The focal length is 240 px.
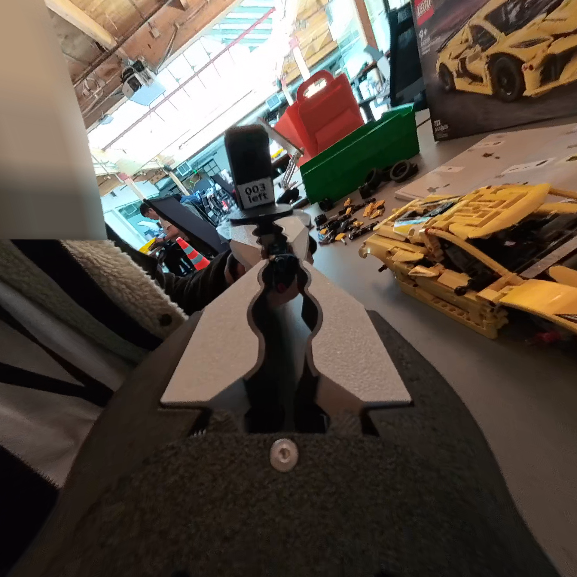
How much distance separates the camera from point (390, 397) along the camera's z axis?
0.064m

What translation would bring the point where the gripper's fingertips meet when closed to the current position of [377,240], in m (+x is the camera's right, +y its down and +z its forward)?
(0.105, -0.041, 0.131)

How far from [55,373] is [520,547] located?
1.063ft

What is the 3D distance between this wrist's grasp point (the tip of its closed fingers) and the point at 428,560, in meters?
0.130

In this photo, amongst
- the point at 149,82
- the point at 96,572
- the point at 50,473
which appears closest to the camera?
the point at 96,572

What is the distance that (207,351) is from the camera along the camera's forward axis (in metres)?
0.078

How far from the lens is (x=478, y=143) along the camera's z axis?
0.433 m

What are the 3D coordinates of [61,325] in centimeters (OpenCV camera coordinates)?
(-23.6, 3.8, 25.2)

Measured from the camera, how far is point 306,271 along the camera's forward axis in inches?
4.77

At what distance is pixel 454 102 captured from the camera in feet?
1.572

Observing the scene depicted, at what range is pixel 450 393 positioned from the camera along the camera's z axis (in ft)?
0.214

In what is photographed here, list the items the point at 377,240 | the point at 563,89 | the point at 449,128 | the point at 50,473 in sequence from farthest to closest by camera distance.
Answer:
1. the point at 449,128
2. the point at 563,89
3. the point at 377,240
4. the point at 50,473

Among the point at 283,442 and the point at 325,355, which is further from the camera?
the point at 325,355

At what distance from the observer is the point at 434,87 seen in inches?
19.61

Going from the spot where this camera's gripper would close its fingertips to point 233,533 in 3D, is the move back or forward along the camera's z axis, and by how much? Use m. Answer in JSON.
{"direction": "back", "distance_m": 0.112}

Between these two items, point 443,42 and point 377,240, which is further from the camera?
point 443,42

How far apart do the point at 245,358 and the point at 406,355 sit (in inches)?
1.98

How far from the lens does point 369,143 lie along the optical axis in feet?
1.826

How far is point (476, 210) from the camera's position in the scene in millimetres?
194

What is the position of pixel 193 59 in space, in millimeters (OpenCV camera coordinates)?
(-1800, -4331, 4582)

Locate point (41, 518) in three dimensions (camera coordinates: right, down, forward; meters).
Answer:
(-0.167, 0.156, 0.164)

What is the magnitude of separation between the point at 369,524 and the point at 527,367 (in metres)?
0.182

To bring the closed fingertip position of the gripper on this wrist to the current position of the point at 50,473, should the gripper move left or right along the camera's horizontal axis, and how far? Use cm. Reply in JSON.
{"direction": "left", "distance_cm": 18.2}

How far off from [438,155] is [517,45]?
17.2 cm

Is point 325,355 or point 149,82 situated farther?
point 149,82

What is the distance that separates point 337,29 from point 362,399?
22.857ft

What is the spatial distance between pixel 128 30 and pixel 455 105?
560.1 centimetres
